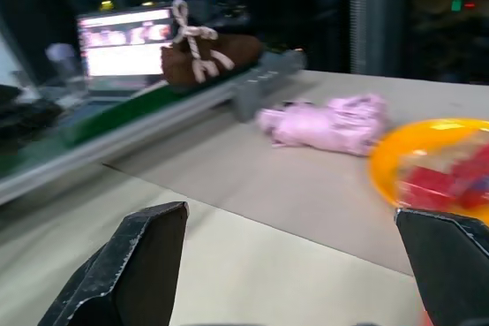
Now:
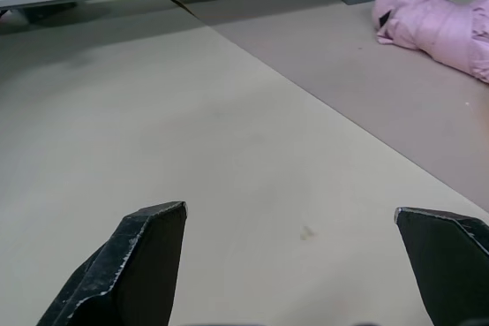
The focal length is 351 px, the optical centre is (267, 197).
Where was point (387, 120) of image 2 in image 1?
[289, 211]
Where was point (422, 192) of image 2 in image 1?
[324, 263]
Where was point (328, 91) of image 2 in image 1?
[240, 201]
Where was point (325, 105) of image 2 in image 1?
[239, 214]
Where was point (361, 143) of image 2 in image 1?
[271, 238]
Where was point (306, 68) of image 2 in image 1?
[220, 187]
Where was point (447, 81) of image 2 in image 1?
[330, 163]
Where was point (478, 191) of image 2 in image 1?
[368, 247]
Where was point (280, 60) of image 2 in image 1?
[198, 187]
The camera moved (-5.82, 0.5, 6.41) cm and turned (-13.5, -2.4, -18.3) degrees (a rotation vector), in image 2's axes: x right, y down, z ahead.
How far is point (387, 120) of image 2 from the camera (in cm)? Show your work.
Match in image 1: (289, 211)
Lens distortion: small
Without the rotation = (289, 211) rotated by (13.5, 2.4, 18.3) degrees = (312, 138)
Shift in x = 312 - 387 = -75 px
Pixels from centre = 312 - 267 = 45 px
Depth = (focal length · move right - pixels from centre · move ahead) / shift = (351 · (-5.82) - 45 · 6.41) / (-75) = (-2042.82 - 288.45) / (-75) = -2331.27 / (-75) = 31.1 cm
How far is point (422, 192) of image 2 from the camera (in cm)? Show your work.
Match in image 1: (324, 263)
Lens distortion: small
Without the rotation = (324, 263) rotated by (13.5, 2.4, 18.3) degrees = (327, 198)
Shift in x = 327 - 422 = -95 px
Pixels from centre = 327 - 267 = 60 px
Depth = (focal length · move right - pixels from centre · move ahead) / shift = (351 · (-5.82) - 60 · 6.41) / (-95) = (-2042.82 - 384.6) / (-95) = -2427.42 / (-95) = 25.6 cm
